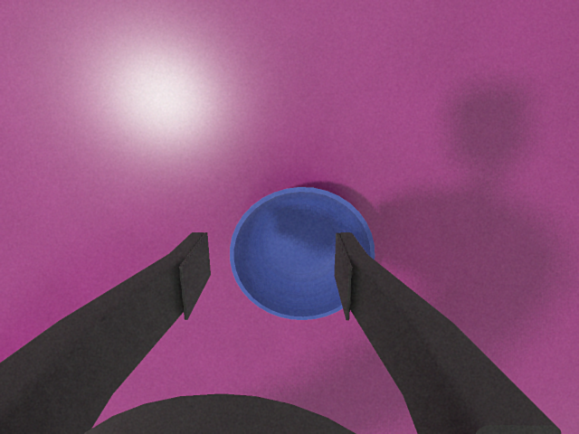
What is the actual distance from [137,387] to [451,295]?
290 millimetres

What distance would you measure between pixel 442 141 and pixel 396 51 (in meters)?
0.07

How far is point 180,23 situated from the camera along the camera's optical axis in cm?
21.0

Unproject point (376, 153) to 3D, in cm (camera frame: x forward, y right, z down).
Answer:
(23.4, 6.2, -4.5)

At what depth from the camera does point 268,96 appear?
0.22 meters

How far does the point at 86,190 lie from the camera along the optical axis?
9.66 inches

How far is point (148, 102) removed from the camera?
0.23m

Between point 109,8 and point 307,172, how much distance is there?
0.17 metres

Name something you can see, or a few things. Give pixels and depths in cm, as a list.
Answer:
- bowl (294, 251): 25.3 cm

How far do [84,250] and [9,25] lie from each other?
0.16 m

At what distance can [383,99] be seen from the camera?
8.75 inches

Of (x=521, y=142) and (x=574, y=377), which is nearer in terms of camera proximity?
(x=521, y=142)

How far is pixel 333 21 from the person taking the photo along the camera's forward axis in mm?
209

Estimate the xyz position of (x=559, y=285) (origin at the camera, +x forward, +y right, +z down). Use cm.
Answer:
(26.3, 21.7, 5.5)

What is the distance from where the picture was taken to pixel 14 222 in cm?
25.4

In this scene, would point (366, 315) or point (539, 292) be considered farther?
point (539, 292)

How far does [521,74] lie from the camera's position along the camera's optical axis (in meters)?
0.22

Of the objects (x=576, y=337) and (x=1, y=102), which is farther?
(x=576, y=337)
